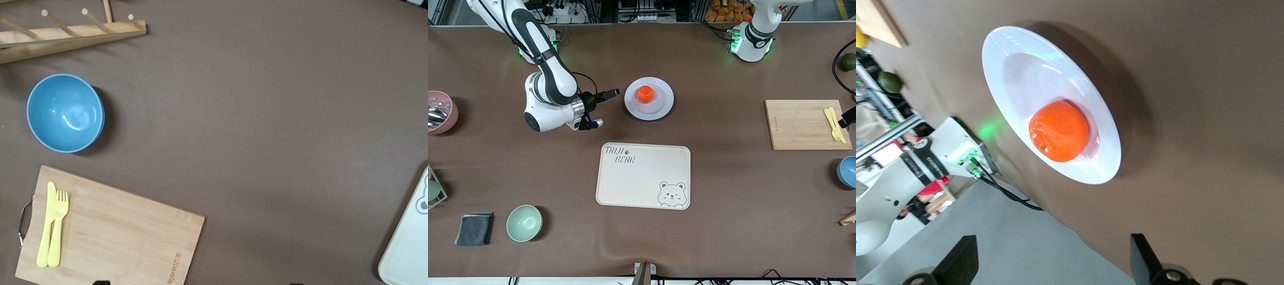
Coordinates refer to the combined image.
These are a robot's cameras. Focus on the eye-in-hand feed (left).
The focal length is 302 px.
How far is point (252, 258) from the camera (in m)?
0.604
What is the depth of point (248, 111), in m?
0.570
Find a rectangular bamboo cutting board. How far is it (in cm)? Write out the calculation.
Position in the image: (123, 248)
Endpoints: (30, 221), (188, 272)
Size in the image = √((188 − 30)² + (272 − 221)²) = 166 px
True size ≈ 32.5 cm
Depth = focal length × true size / size in the image = 302 × 32.5 / 166 = 59.1 cm
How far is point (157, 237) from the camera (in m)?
0.587
